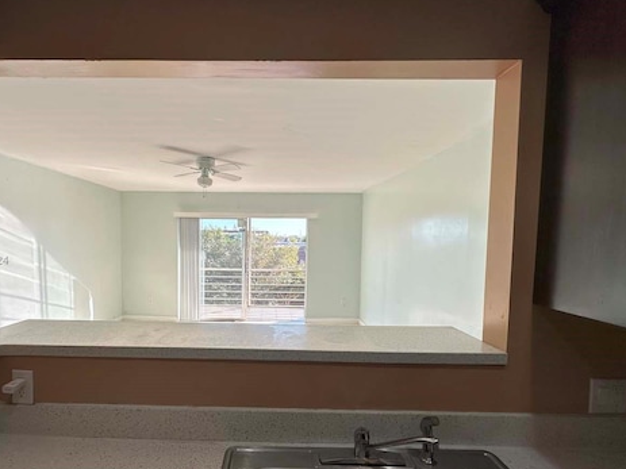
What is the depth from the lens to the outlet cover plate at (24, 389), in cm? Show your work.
Edge pixels: (23, 369), (23, 404)
Physical size parallel to the image plane: about 11.1 cm
Apparent size = 404 - 369 = 35 px
Focal length: about 370 px
Depth = focal length * physical size / apparent size = 370 * 11.1 / 35 = 117.3 cm
